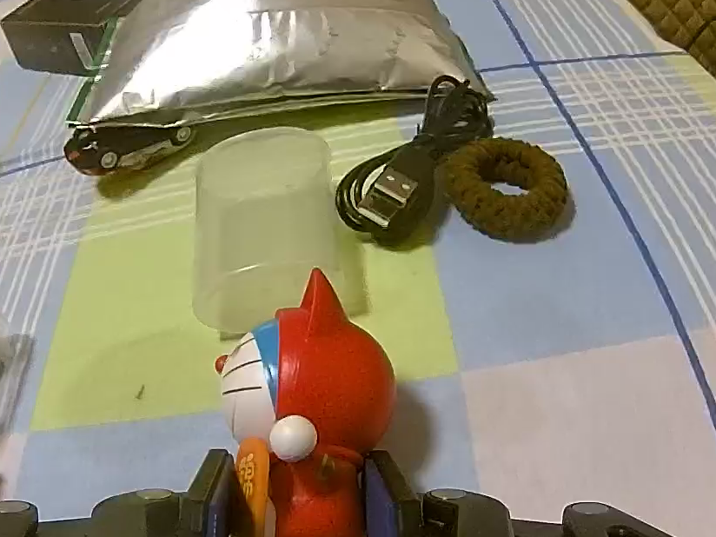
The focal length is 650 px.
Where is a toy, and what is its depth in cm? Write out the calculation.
Position in the image: (307, 382)
Edge pixels: (229, 424), (391, 411)
Size in pixels = √((391 - 229)² + (424 - 411)²) = 163 px
Physical size ≈ 3.6 cm
Depth = focal length × physical size / size in pixels = 650 × 3.6 / 163 = 14.4 cm
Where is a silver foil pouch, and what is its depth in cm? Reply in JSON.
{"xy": [244, 44], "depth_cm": 28.3}
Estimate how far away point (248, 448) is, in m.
0.131
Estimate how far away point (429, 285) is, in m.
0.223
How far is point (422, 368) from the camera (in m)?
0.202
